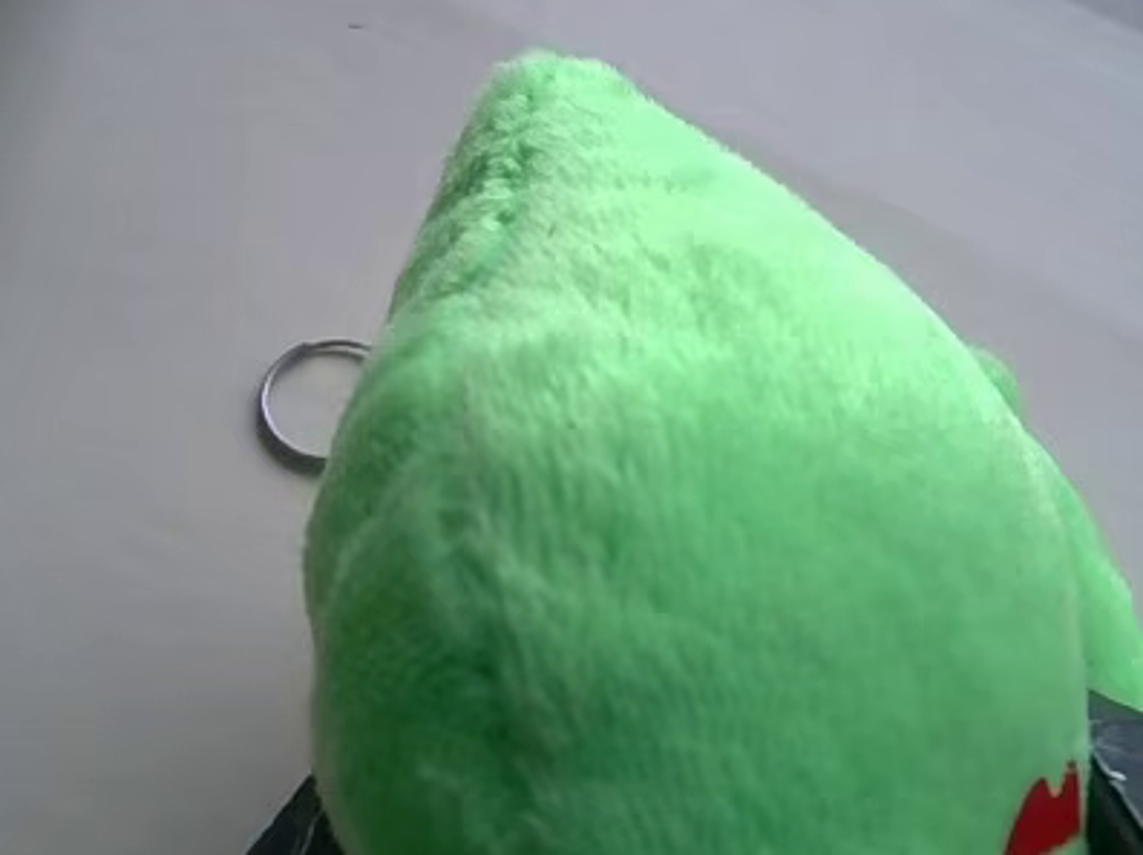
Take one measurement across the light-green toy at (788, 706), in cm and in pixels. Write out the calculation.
True size ≈ 4.7 cm
Edge pixels: (310, 548), (1080, 803)
Apparent size = √((1080 - 310)² + (803 - 548)²) = 811 px
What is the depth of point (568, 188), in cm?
7.7
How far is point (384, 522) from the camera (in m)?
0.06
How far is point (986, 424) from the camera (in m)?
0.07
